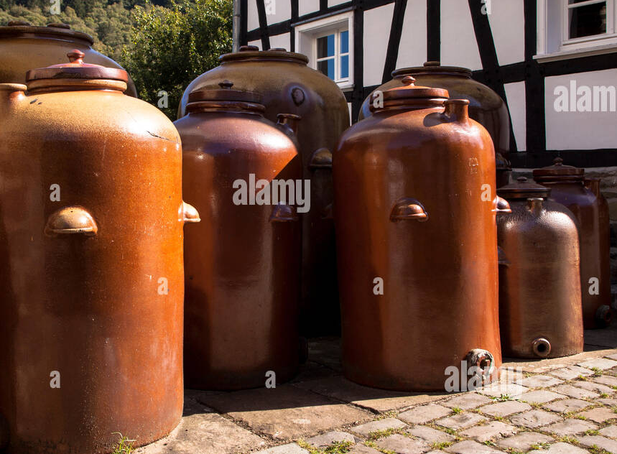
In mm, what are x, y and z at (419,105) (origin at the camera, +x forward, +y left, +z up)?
(4035, -625, 686)

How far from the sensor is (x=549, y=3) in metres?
7.51

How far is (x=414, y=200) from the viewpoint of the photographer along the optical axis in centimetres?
383

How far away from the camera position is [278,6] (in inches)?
434

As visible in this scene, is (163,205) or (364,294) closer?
(163,205)

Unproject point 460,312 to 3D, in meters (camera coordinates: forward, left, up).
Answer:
(3.90, -0.82, -0.47)

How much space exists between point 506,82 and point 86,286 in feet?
20.4

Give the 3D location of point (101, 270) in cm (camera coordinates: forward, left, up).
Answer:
(286, 85, -18)

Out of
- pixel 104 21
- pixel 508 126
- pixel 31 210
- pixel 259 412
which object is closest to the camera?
pixel 31 210

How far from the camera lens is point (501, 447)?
306cm

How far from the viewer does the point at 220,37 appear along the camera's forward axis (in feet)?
72.5

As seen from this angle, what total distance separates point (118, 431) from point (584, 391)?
2488 mm

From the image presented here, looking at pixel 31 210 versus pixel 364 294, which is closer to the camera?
pixel 31 210

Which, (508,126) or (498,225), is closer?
(498,225)

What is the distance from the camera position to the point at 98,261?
2.86 meters

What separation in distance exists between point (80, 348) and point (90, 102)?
1021mm

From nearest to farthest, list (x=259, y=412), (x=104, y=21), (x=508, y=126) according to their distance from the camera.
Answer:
(x=259, y=412), (x=508, y=126), (x=104, y=21)

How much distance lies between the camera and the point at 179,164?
10.6 feet

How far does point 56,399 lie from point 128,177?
0.95m

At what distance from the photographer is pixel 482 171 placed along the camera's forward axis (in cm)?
400

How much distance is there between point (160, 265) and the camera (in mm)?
3076

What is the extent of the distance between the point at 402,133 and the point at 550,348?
70.9 inches

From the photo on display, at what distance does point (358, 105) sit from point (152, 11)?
16.1m
